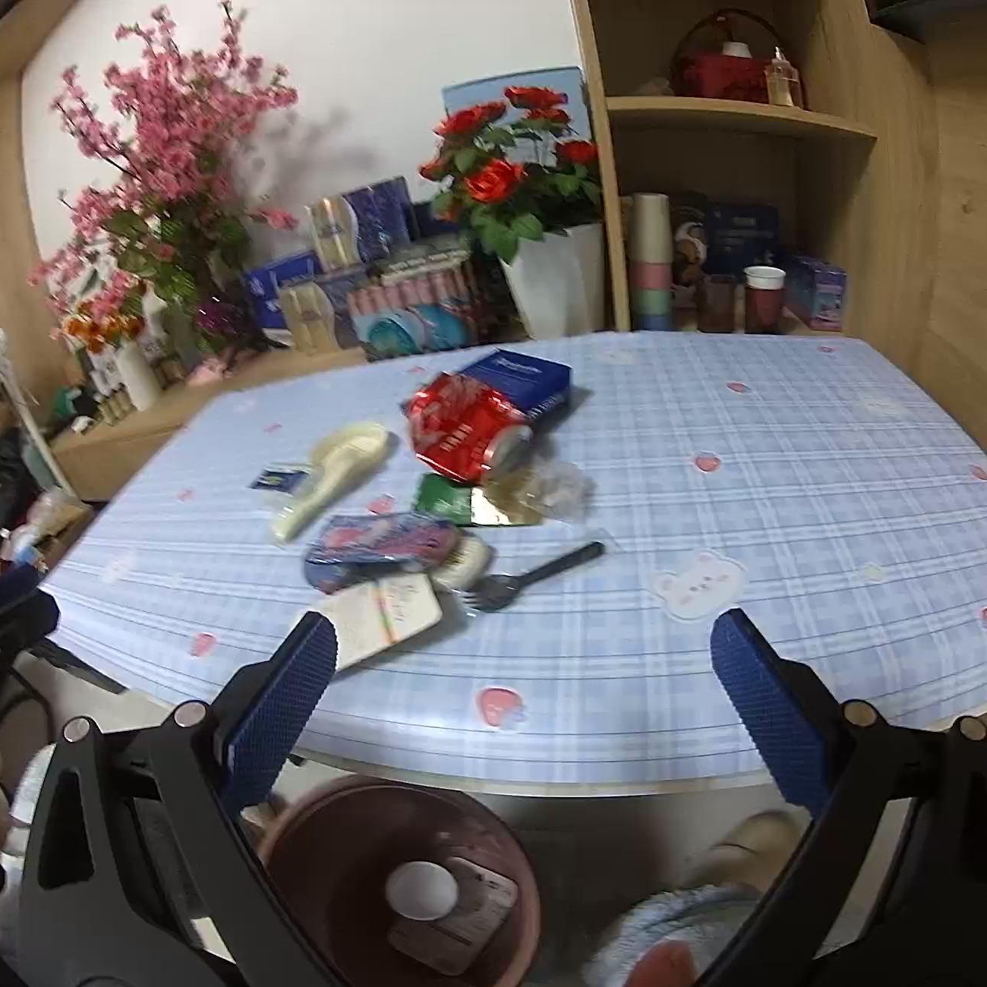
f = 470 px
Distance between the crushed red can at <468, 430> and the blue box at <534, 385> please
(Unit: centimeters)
10.1

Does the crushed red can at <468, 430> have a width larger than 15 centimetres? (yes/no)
No

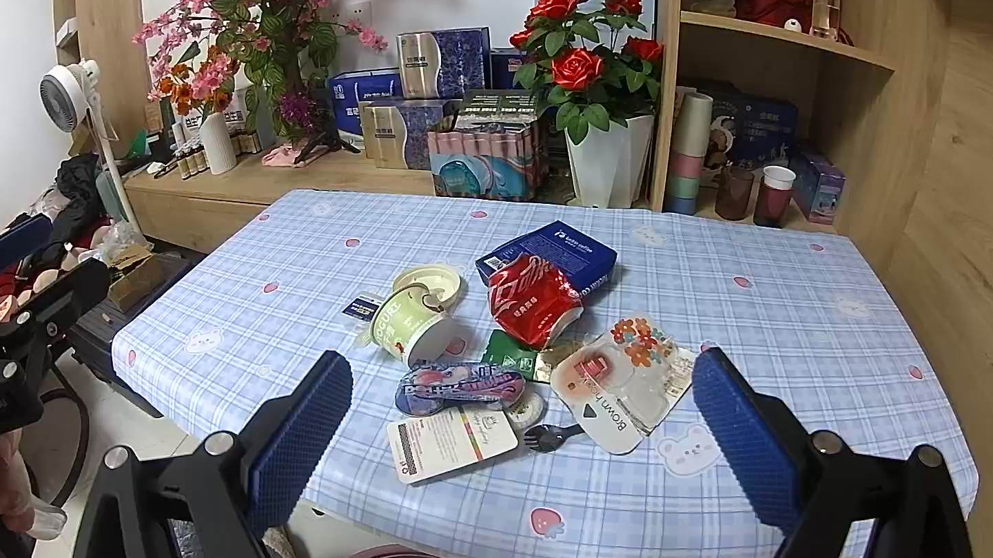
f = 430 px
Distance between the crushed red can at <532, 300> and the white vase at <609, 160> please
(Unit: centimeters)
36.1

